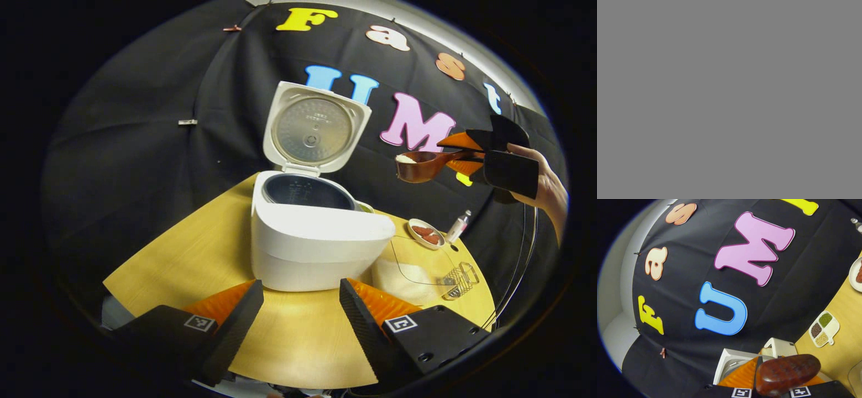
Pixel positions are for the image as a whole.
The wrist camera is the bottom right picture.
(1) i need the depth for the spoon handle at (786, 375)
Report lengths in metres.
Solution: 0.049 m
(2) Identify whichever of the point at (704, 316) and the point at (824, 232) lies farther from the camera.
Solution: The point at (704, 316)
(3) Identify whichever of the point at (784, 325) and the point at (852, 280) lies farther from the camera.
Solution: The point at (784, 325)
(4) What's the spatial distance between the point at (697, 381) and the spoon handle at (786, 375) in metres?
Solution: 1.229 m
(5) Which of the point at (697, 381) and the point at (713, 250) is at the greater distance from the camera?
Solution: The point at (697, 381)
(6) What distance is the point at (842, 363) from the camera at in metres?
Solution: 0.196 m
